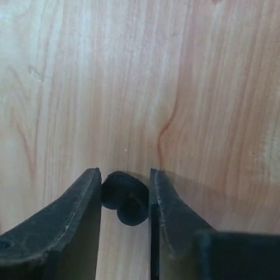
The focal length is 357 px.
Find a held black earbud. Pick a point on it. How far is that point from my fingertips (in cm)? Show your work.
Where the fingertips would meet: at (119, 181), depth: about 14.9 cm
Held black earbud: at (124, 195), depth: about 15.0 cm
Ahead = object depth - fingertip depth = 15.0 - 14.9 = 0.1 cm
Right of the fingertips: about 0.2 cm
Down from the fingertips: about 0.6 cm
Total distance = sqrt(ahead^2 + right^2 + down^2) = sqrt(0.1^2 + 0.2^2 + 0.6^2) = 0.6 cm
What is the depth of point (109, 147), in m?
0.16
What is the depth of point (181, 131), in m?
0.14
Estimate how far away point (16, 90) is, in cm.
16.2
